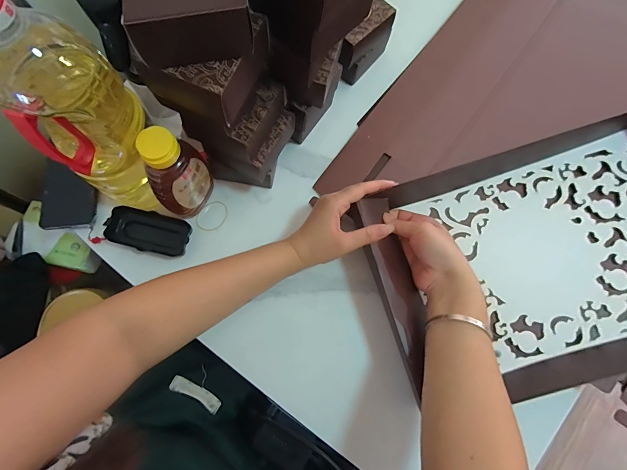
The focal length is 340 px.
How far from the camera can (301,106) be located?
0.430m

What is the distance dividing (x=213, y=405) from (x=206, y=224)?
23.7cm

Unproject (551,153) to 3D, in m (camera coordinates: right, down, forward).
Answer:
(0.316, -0.110, 0.493)

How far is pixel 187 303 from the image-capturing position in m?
0.356

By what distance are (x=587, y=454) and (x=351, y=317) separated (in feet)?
3.818

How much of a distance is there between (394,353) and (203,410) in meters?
0.247

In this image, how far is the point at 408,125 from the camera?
0.524 meters

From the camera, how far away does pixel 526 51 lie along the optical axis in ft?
1.844

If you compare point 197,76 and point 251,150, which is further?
point 251,150

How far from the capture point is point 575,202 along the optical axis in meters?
0.477

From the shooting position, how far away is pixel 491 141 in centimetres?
52.2

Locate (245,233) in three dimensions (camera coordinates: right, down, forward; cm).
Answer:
(-9.9, -0.3, 48.2)

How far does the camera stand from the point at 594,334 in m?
0.441

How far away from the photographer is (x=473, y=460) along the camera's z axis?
0.291 meters

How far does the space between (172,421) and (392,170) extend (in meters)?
0.430

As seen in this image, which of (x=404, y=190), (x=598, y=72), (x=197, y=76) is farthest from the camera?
(x=598, y=72)

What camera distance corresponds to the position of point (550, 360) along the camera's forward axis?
431mm

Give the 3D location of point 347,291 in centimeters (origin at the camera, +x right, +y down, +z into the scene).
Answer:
(4.3, 7.5, 46.5)

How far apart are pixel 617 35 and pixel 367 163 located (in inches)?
16.86

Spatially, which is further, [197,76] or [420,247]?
[420,247]

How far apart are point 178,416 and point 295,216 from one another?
29.2 centimetres

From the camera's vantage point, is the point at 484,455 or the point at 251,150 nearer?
the point at 484,455

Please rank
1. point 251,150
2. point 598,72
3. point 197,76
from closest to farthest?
point 197,76, point 251,150, point 598,72
